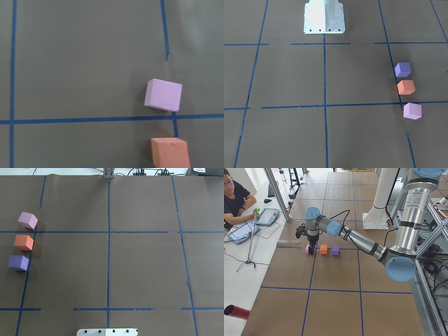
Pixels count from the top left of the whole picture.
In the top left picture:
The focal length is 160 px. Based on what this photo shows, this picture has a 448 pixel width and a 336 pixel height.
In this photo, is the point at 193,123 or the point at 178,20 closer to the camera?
the point at 193,123

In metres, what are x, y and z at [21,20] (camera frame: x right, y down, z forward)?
(-0.243, -0.173, 0.434)

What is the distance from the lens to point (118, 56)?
1.384 ft

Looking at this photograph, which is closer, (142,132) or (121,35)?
(142,132)

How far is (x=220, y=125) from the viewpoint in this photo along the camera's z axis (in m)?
0.398

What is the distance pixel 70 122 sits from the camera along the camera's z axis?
400mm

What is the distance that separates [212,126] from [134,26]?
32.0 cm

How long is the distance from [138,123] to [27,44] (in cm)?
34.9

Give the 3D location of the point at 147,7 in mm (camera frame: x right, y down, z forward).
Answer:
(96, -208, 440)

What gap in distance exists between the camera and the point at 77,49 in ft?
1.392

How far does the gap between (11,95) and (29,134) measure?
4.25 inches

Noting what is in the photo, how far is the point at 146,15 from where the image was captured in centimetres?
43.7

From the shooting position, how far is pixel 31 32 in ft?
1.409

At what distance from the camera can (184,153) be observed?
1.047ft

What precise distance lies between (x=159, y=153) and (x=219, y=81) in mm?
249

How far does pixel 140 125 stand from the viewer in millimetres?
398
